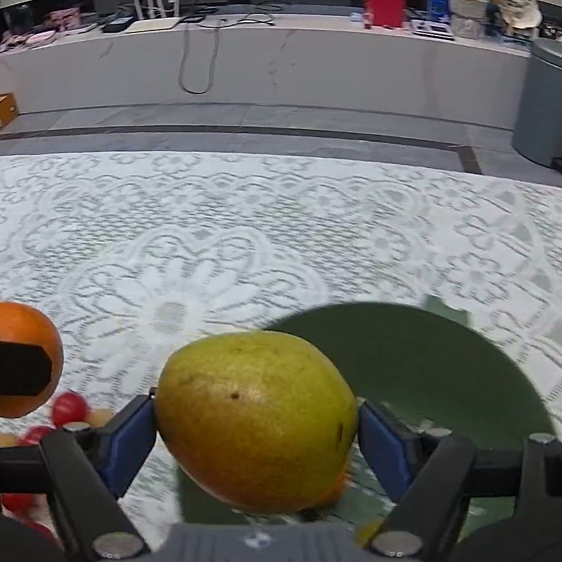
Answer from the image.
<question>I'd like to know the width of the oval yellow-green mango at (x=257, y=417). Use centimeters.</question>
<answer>I'd say 5.8 centimeters.</answer>
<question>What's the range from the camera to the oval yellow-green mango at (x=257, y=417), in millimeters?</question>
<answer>121 millimeters from the camera.</answer>
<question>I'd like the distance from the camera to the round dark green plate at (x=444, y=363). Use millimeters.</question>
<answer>275 millimeters from the camera.</answer>
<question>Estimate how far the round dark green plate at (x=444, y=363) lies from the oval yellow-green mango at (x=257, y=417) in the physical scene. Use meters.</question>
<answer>About 0.192 meters apart.</answer>
